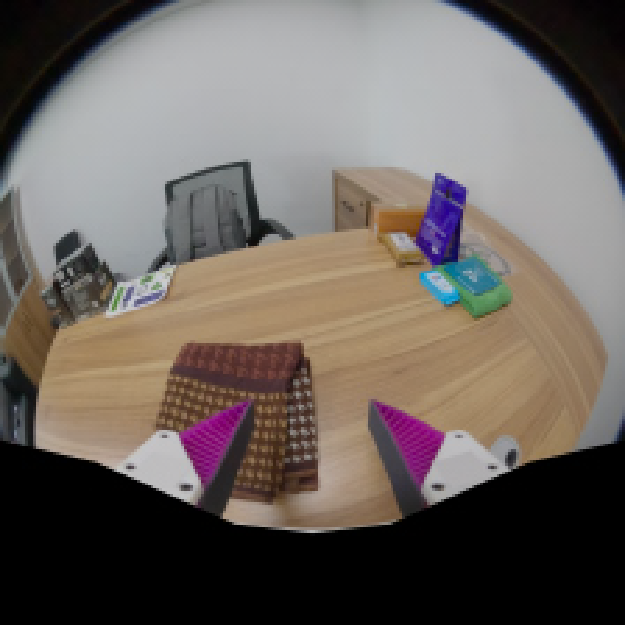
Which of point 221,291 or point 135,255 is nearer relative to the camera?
point 221,291

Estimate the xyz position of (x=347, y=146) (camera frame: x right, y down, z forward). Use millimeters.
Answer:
(236, -1130, 1381)

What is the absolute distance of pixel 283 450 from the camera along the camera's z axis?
21.6 centimetres

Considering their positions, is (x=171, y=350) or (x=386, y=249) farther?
(x=386, y=249)

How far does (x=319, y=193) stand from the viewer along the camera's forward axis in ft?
5.143

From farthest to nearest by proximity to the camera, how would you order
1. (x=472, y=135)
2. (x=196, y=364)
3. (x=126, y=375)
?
(x=472, y=135) → (x=126, y=375) → (x=196, y=364)

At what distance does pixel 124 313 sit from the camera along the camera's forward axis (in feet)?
1.397

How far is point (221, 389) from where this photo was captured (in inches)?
10.29

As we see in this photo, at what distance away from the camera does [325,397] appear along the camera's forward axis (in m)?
0.294

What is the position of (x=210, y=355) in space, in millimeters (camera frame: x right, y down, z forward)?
(-129, 56, 286)

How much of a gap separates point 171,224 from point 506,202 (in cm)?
135.4

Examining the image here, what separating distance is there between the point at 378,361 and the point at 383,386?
40 mm

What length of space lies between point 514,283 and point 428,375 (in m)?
0.398

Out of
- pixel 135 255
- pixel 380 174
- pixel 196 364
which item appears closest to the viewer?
pixel 196 364

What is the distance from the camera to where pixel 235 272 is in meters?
0.498

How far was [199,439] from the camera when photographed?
3.92 inches

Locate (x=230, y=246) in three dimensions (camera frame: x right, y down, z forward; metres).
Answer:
(-0.326, -0.255, 0.903)

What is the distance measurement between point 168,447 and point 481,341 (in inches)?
16.86

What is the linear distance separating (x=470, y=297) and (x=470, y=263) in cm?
11.6

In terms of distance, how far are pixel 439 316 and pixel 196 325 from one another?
421mm

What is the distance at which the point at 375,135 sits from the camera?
1.325 meters

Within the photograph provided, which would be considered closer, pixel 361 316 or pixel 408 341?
pixel 408 341

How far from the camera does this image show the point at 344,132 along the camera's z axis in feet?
4.288
